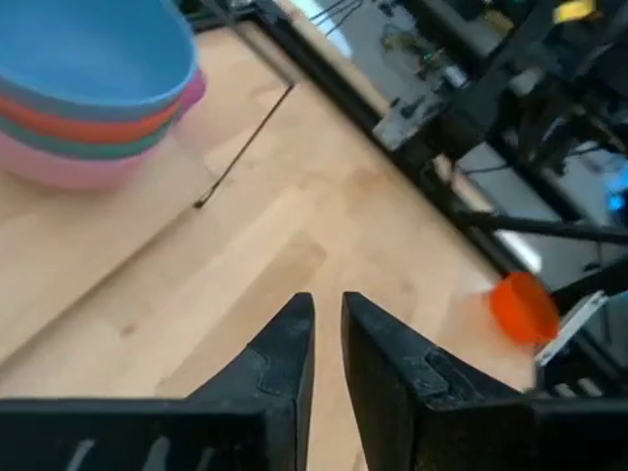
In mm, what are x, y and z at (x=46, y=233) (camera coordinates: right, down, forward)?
(-195, -1, 297)

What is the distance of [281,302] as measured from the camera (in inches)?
17.62

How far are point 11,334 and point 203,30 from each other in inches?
20.17

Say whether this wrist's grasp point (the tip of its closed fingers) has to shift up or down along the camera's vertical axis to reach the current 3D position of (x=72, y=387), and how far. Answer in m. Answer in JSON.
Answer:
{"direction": "down", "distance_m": 0.090}

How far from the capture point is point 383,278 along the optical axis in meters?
0.571

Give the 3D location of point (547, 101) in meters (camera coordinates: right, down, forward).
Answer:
(0.252, -0.145, 0.470)

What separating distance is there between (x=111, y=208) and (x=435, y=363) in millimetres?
331

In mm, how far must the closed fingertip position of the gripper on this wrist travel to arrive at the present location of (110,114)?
193

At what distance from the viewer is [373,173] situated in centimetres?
69.0

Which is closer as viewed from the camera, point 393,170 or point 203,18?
point 203,18

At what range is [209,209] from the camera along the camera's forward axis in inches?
17.89

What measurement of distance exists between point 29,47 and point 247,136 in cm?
30.0

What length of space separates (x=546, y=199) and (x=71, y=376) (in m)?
1.052

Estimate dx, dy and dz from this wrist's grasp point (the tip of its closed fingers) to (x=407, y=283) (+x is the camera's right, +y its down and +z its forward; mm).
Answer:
(125, 46, 486)

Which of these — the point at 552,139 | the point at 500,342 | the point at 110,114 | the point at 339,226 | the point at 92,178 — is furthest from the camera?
the point at 500,342

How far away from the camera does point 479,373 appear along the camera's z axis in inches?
2.62

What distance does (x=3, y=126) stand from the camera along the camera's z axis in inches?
8.90

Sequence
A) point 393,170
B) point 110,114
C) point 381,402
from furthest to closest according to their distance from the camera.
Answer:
point 393,170 → point 110,114 → point 381,402

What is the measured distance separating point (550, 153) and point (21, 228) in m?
0.524

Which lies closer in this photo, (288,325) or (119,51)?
(288,325)

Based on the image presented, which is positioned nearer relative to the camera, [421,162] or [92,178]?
[92,178]

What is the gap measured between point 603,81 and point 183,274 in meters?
0.463

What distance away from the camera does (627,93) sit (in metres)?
0.433

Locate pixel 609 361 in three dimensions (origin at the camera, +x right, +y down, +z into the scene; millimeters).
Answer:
(544, 234, 803)

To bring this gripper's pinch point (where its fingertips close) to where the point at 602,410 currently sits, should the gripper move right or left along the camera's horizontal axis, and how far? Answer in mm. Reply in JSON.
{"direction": "right", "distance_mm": 20}

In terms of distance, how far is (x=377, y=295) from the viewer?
545mm

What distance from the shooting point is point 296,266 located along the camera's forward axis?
48.8cm
